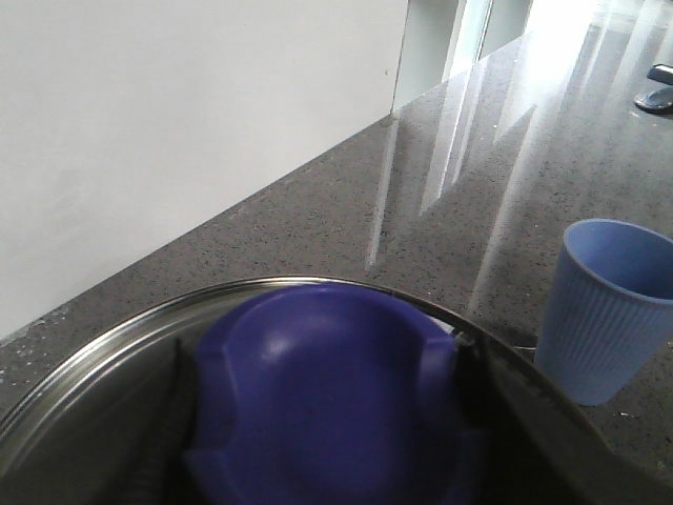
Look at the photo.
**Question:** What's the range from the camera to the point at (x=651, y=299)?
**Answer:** Around 11.2 in

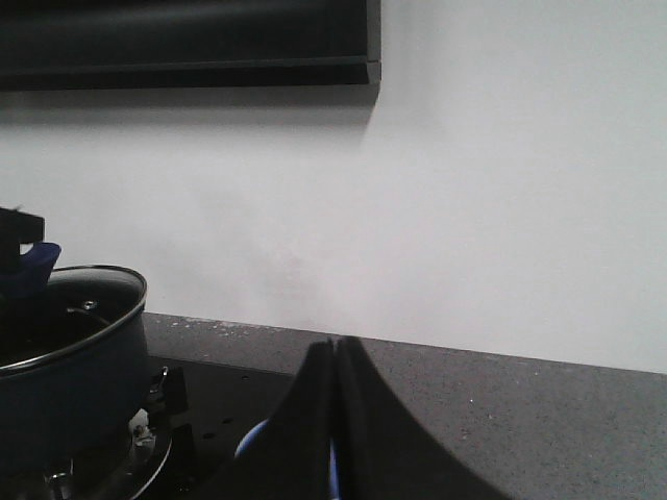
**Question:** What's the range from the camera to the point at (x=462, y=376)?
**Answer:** Around 21.2 in

